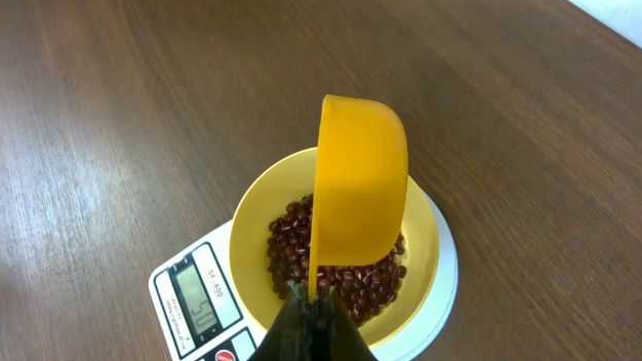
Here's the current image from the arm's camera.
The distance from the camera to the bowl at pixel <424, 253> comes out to 19.4 cm.
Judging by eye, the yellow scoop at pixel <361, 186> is 10.7 cm from the camera.
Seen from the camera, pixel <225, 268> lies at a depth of 25.3 cm.
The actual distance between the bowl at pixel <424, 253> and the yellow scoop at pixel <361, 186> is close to 10.7 cm.
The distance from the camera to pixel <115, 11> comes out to 44.1 cm.
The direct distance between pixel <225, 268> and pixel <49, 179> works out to 23.6 cm.
